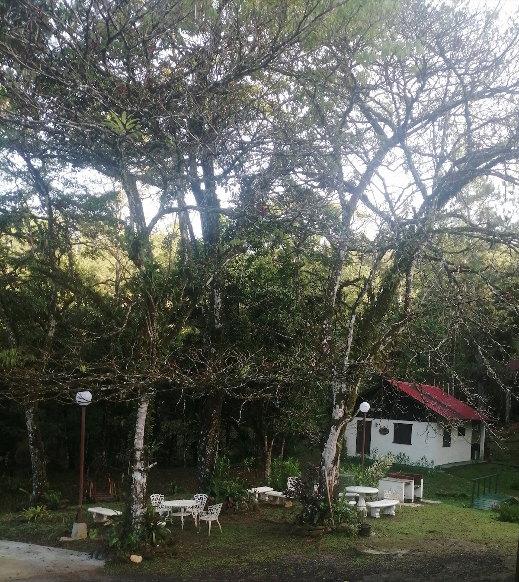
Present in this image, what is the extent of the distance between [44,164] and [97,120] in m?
4.50

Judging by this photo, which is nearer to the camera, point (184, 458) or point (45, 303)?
point (45, 303)

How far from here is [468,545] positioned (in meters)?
10.2

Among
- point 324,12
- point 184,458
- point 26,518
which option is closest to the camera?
point 324,12

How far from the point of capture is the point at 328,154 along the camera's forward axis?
9.08 m

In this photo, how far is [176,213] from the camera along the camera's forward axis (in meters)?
10.1

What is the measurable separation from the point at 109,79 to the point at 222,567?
754 cm

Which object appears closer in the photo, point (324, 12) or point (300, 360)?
point (324, 12)

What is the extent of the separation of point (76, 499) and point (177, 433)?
12.7ft

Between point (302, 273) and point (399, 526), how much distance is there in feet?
19.9

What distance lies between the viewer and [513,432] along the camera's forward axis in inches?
1161

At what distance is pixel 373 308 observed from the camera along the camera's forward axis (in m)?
10.8

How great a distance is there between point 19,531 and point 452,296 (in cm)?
979

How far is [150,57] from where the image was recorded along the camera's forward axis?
8.55 metres

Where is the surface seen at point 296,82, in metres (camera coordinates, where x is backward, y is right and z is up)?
(-10.18, 0.67, 3.79)

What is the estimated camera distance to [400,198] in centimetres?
930

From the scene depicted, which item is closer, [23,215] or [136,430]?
[136,430]

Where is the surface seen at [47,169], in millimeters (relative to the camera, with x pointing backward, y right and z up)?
(-12750, -4813, 2758)

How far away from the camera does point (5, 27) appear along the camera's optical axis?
308 inches

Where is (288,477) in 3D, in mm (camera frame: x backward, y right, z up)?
(-13773, 706, -4584)

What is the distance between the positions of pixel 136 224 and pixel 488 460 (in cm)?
2241

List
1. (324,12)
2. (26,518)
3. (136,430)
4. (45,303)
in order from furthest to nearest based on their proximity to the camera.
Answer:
1. (45,303)
2. (26,518)
3. (136,430)
4. (324,12)

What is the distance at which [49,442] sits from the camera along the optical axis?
2155 cm
